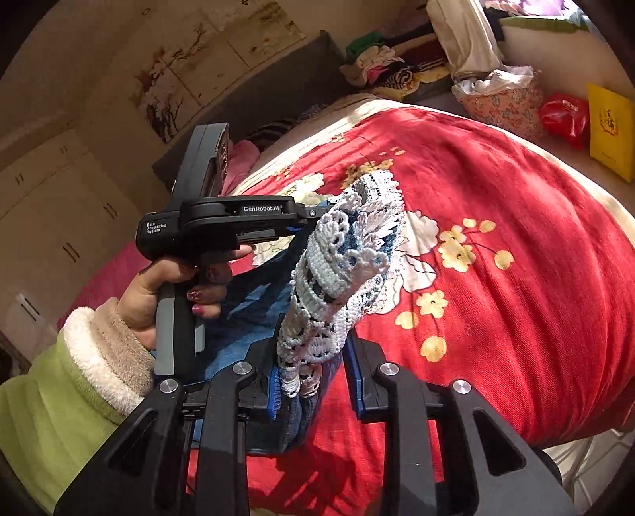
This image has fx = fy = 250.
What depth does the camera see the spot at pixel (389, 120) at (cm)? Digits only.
49.6
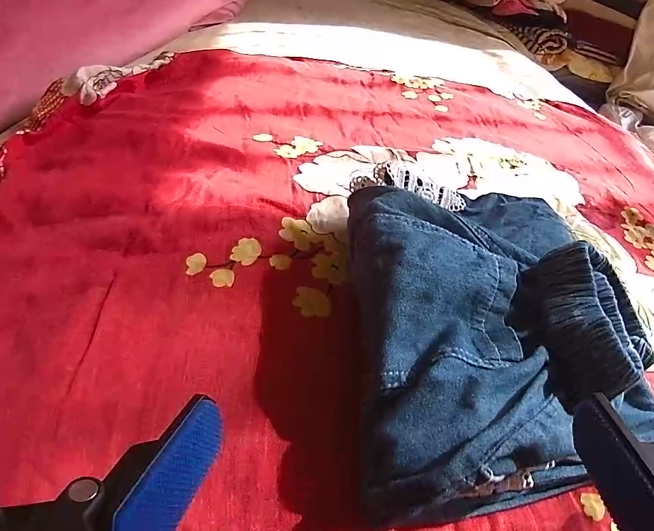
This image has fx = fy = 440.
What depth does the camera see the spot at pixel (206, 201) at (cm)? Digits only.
29.6
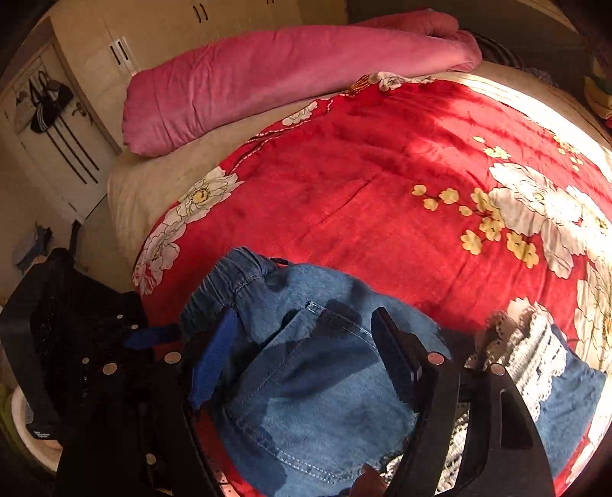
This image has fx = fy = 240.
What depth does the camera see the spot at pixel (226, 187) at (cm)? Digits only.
31.9
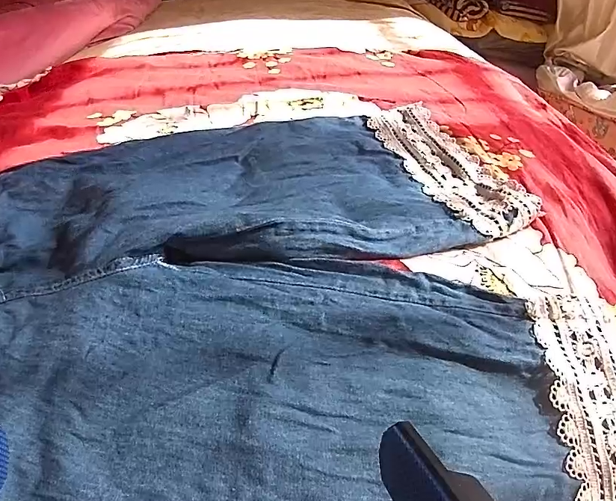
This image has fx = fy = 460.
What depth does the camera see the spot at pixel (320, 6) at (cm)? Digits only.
114.2
